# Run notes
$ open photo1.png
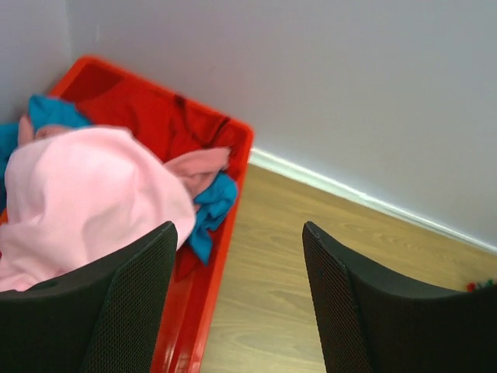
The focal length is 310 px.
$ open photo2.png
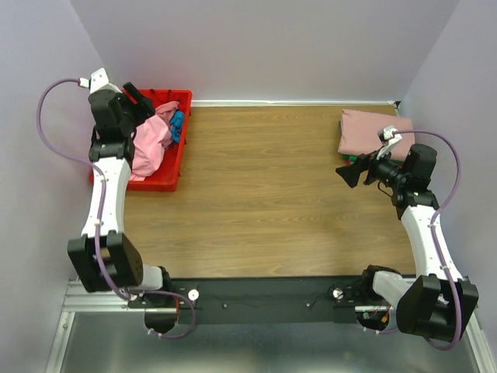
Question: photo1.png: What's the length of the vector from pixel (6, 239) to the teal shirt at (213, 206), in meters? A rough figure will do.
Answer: I'd say 0.22 m.

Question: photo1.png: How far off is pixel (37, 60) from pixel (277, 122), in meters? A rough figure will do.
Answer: Estimated: 0.37 m.

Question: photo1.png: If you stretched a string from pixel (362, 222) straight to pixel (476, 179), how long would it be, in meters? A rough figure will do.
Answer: I'd say 0.24 m.

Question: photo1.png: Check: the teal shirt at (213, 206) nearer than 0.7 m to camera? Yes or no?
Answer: yes

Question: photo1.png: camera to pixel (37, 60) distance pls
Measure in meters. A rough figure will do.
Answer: 0.41 m, roughly.

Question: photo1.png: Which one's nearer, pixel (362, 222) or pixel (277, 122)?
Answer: Looks like pixel (277, 122).

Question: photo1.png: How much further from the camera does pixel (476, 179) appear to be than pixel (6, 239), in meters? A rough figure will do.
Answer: Pixel (476, 179) is farther by 0.34 m.

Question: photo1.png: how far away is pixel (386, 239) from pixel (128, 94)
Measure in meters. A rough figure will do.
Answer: approx 0.56 m

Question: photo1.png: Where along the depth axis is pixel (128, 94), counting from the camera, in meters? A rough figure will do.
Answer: I'd estimate 0.40 m.

